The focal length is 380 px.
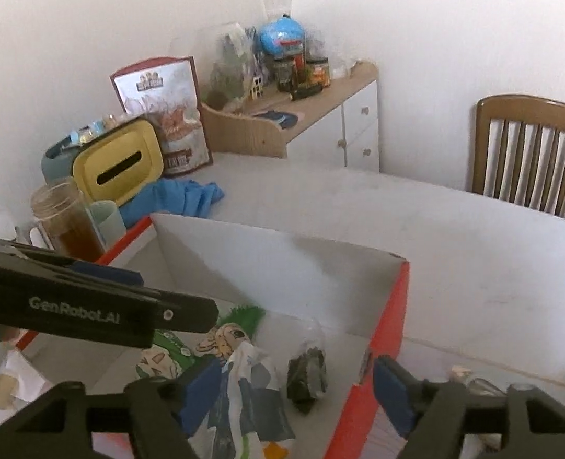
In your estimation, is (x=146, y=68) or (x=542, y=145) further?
(x=542, y=145)

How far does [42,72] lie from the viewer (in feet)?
1.99

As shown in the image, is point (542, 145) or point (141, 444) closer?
point (141, 444)

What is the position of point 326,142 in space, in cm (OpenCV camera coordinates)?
(10.4, -21.0, 91.2)

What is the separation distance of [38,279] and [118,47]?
811 millimetres

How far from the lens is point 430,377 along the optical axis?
31.6 centimetres

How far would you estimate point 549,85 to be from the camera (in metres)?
0.87

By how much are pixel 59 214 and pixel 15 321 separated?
0.28 m

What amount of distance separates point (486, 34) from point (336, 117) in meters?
0.52

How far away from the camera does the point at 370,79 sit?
3.565 ft

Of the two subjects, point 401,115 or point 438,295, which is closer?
point 438,295

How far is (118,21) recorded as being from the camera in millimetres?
721

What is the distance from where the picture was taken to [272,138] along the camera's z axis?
29.30 inches

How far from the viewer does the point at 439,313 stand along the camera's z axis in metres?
0.38

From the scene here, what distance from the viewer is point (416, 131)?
1192 millimetres

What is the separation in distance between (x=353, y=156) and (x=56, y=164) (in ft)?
2.55

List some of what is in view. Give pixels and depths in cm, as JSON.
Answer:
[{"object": "blue cloth", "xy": [182, 197], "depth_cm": 57.9}, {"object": "yellow tissue box", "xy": [119, 166], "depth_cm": 61.8}, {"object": "green-haired cartoon packet", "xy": [224, 338], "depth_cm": 34.5}]

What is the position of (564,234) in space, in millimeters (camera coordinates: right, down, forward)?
(395, -4, 444)
